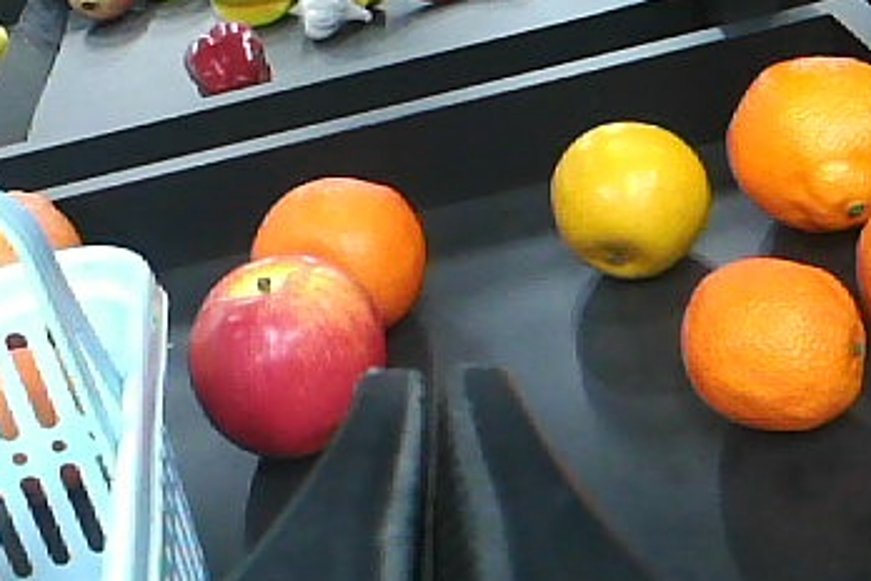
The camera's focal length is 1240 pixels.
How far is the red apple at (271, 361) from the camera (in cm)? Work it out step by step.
Actual span ≈ 9.2 cm
Endpoints: (223, 432), (336, 269)
Span in pixels = √((336 - 223)² + (432 - 269)²) = 198 px
Distance = focal length × actual span / span in pixels = 1240 × 9.2 / 198 = 57.6 cm
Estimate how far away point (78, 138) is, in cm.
93.4
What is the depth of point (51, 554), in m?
0.550
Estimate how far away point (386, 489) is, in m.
0.093
